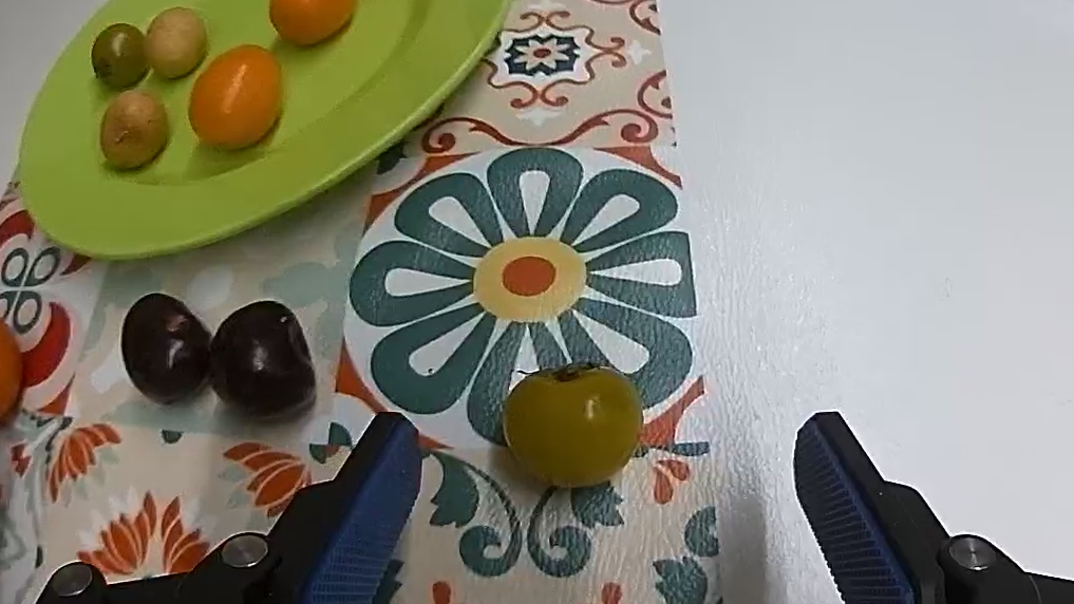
Hey, how wide's the green tomato-like fruit at (572, 423)?
3 centimeters
distance from camera to the green plate?
22 centimeters
Estimate depth: the green tomato-like fruit at (572, 423).
13 centimeters
